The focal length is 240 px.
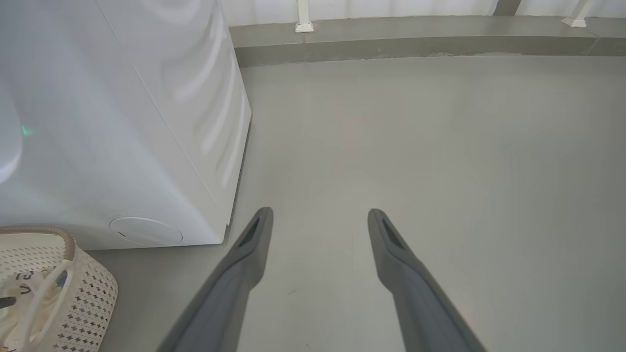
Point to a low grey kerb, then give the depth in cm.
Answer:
(415, 46), 89.1 cm

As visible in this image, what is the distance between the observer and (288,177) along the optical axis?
54.3 cm

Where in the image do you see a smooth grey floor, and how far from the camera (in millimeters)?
(439, 147), 573 millimeters

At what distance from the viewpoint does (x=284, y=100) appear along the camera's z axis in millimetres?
761

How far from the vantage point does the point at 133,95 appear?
0.228 meters

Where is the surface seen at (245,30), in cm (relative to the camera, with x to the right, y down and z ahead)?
(-26.6, -59.2, 96.1)

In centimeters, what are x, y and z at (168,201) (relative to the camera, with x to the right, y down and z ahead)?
(-18.4, 3.2, 31.1)

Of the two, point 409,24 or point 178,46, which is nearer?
point 178,46

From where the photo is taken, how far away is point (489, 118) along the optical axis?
0.635 m

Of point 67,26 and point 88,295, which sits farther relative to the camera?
point 88,295

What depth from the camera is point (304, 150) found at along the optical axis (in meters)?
0.598

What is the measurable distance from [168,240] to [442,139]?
627mm

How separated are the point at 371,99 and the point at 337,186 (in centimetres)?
35.8

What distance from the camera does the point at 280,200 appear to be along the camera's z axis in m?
0.502

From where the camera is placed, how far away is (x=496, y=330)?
1.067 ft

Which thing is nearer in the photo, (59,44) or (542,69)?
(59,44)

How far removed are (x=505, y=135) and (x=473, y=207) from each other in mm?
270

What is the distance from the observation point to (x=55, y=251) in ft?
1.129

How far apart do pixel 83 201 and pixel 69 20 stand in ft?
0.777
